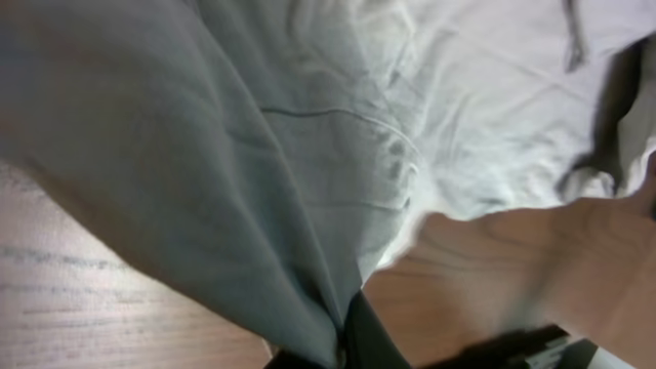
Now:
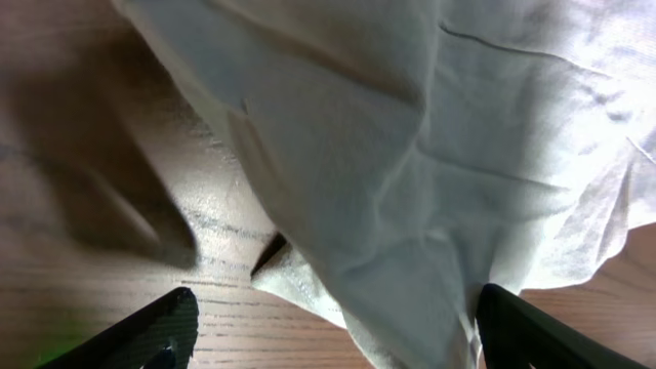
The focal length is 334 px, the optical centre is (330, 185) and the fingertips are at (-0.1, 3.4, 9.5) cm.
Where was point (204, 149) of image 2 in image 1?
[31, 201]
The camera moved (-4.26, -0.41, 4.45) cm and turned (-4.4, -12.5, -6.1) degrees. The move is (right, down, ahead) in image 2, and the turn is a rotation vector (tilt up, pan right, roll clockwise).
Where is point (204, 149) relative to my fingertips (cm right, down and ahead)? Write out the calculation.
Same point in image 1: (31, 201)
Lens distortion: small
With the camera's turn undone = (31, 201) rotated by (4.4, 12.5, 6.1) degrees = (143, 151)
Shift in x = 143 − 204 = -61 px
Pixels from centre = 143 − 330 = -187 px
Depth = (focal length × move right − pixels from centre × move ahead) ÷ shift = (334 × (-4.26) − (-187) × 4.45) ÷ (-61) = (-1422.84 − (-832.15)) ÷ (-61) = -590.69 ÷ (-61) = 9.7 cm
Right of the camera = (x − centre x) × depth ÷ focal length = (204 − 330) × 9.7 ÷ 334 = -3.7 cm
Down from the camera = (y − centre y) × depth ÷ focal length = (149 − 185) × 9.7 ÷ 334 = -1.0 cm
Offset = (right, down, depth) − fingertips = (-3.7, -1.0, 9.7) − (-0.1, 3.4, 9.5) = (-3.6, -4.4, 0.2) cm
Between the fingers? no
